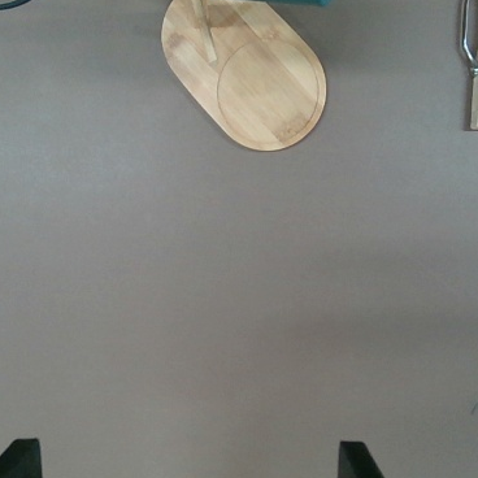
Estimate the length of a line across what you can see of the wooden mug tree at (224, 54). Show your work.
Actual span ≈ 13.3 cm
Edges: (187, 89), (272, 11)
Span in pixels = √((272 - 187)² + (89 - 11)²) = 115 px
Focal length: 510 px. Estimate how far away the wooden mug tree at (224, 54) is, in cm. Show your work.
Depth = focal length · actual span / span in pixels = 510 · 13.3 / 115 = 59.0 cm
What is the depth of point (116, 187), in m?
0.626
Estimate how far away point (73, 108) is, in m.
0.611
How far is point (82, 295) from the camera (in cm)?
64.9
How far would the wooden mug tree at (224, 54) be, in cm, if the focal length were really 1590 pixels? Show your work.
Depth = focal length · actual span / span in pixels = 1590 · 13.3 / 115 = 183.9 cm
